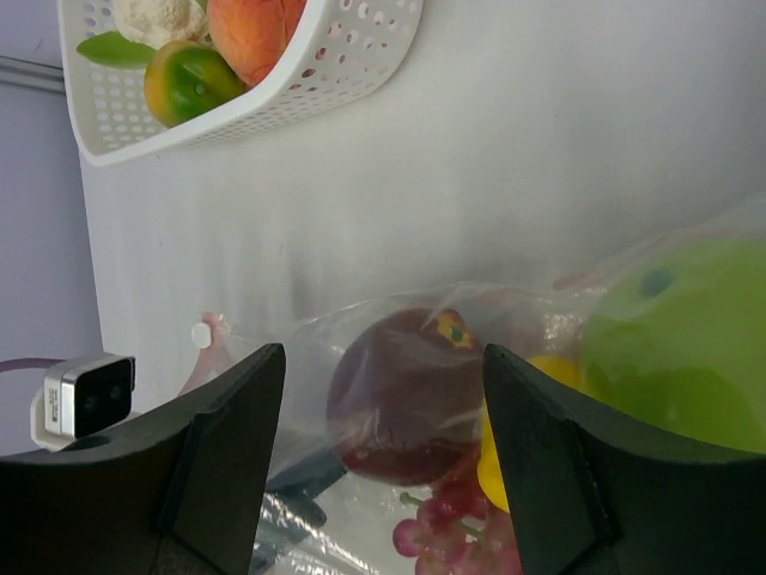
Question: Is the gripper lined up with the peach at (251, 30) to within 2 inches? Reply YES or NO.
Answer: NO.

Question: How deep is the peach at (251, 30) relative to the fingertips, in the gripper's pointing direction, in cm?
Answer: Approx. 20.3 centimetres.

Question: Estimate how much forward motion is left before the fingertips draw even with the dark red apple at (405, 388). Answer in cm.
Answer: Approx. 1.9 centimetres.

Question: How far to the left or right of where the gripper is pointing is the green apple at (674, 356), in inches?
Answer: 3.1 inches to the right.

